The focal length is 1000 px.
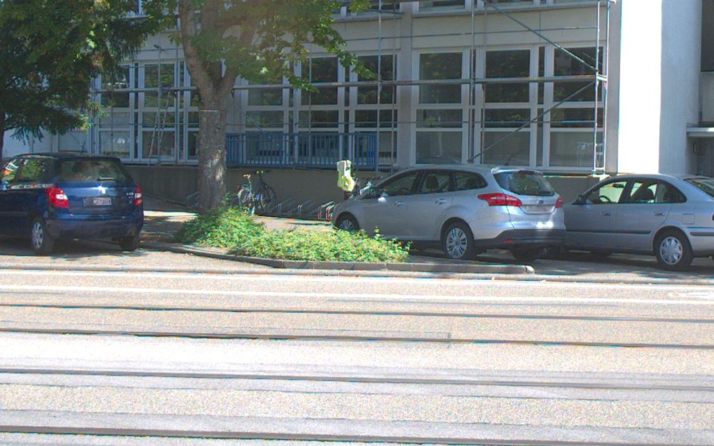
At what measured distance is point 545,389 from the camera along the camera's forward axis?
6683 millimetres

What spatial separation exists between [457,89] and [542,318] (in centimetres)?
1866

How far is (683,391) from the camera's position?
660 centimetres

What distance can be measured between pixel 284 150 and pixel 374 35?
158 inches

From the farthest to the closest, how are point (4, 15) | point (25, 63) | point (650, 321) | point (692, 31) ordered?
1. point (692, 31)
2. point (25, 63)
3. point (4, 15)
4. point (650, 321)

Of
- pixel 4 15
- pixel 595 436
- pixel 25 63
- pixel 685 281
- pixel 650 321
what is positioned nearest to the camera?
pixel 595 436

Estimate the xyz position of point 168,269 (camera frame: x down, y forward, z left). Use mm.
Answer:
(609, 14148, 2619)

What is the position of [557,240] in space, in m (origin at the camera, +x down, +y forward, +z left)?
(0.26, 15.14, -3.05)

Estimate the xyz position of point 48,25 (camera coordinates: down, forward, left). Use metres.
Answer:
(-3.50, 19.01, 5.73)

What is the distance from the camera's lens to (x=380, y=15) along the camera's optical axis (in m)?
24.9

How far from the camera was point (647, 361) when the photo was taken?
754 centimetres

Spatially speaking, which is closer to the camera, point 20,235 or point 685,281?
point 685,281

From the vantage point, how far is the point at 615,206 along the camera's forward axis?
15.8m

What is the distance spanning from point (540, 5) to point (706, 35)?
10636mm

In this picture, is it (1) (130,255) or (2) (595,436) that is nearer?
(2) (595,436)

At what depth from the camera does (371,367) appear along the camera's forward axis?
728 centimetres

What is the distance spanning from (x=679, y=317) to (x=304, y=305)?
3.85 m

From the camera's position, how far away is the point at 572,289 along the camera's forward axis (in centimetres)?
1255

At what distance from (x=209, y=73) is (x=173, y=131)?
13.1 m

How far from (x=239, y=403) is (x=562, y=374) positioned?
234 centimetres

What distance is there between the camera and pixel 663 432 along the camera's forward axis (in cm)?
550

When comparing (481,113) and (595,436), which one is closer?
(595,436)

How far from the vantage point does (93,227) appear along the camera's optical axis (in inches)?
607
